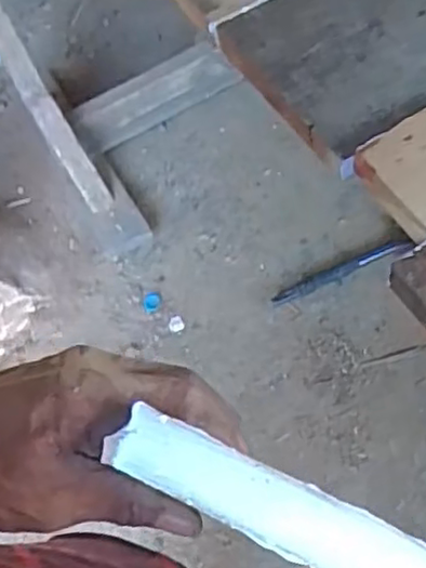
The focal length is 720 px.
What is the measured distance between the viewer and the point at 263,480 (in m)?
0.298

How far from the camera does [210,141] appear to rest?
172.5cm

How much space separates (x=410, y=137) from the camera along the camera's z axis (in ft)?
1.653

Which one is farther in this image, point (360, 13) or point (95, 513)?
point (360, 13)

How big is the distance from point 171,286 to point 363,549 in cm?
129.1

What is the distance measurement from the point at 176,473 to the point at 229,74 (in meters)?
1.472

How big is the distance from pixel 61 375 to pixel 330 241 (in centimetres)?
125.4

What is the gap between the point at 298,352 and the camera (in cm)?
142.4

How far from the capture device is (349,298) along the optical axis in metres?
1.457

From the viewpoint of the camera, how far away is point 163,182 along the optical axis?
1.654 meters

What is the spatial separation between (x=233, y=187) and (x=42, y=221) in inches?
17.08

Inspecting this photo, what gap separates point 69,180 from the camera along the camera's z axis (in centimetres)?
166.2

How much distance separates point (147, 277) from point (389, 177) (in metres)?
1.114

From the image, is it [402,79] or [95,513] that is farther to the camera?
[402,79]

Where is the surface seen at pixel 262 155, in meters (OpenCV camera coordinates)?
(0.121, -0.308, 1.719)

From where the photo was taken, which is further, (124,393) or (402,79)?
(402,79)

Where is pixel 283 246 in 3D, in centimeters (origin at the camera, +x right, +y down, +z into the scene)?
(15.6, -8.2, 155.2)

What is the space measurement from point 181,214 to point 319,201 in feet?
1.018

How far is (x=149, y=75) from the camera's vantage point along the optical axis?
1657 millimetres

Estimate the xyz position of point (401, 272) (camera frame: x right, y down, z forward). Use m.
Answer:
(0.123, -0.008, 0.454)

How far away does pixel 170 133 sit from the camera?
1.730 meters
